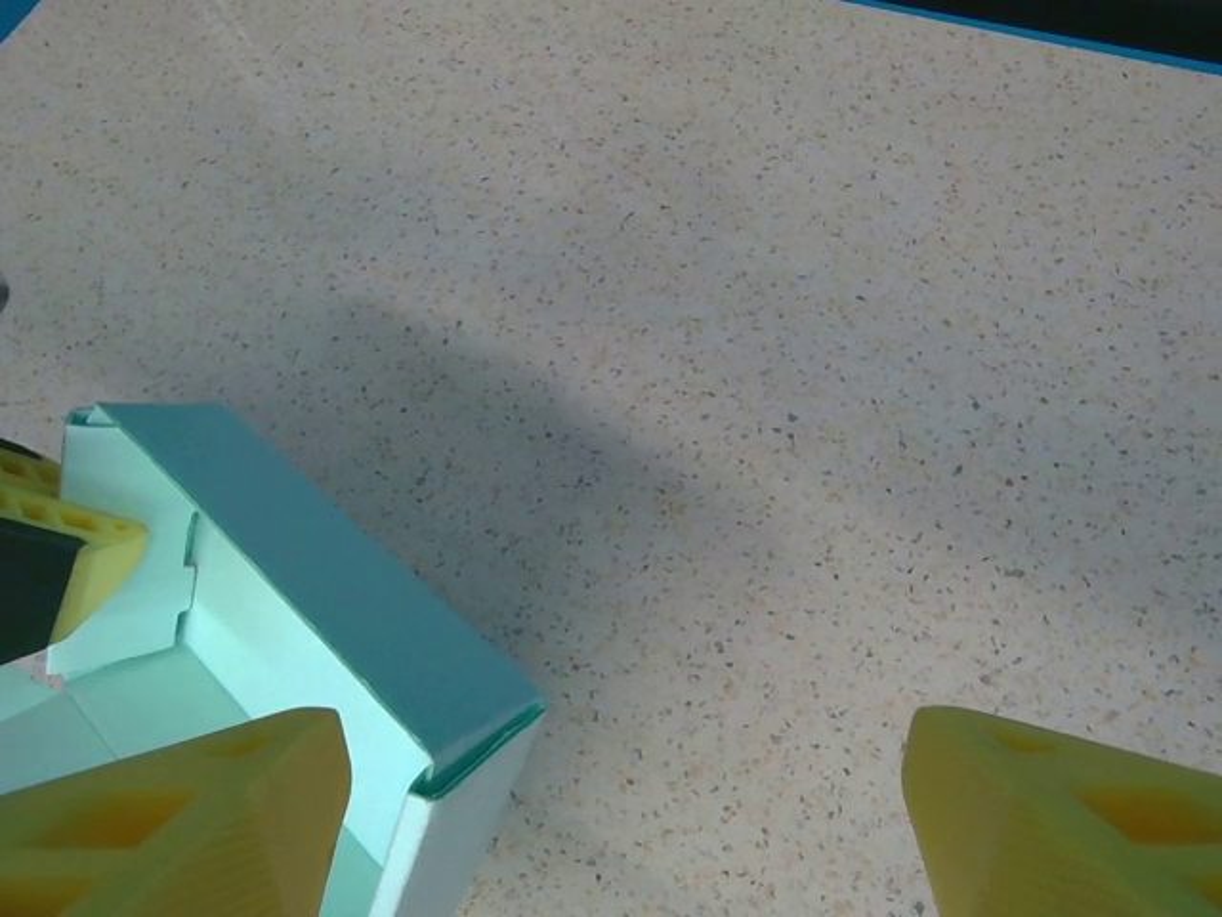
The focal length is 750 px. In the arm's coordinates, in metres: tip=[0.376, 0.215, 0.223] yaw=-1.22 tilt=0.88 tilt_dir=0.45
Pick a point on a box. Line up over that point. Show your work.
Box: pixel (260, 606)
Spot straight below the gripper: (692, 776)
Error right in the picture ≈ -0.136 m
Error up in the picture ≈ 0.052 m
Picture right, in the arm's axes = (cos(yaw), sin(yaw)) = (cos(-1.22), sin(-1.22)) = (0.344, -0.939)
Picture up, in the arm's axes = (-sin(yaw), cos(yaw)) = (0.939, 0.344)
Move = error right * picture right + error up * picture up = -0.136 * (0.344, -0.939) + 0.052 * (0.939, 0.344) = (0.002, 0.146) m
Target = tip + move = (0.376, 0.215) + (0.002, 0.146) = (0.378, 0.361) m
Length of the move = sqrt(0.002^2 + 0.146^2) = 0.146 m
Lined up to begin with (within 0.02 m)? 0.146 >= 0.02, so no
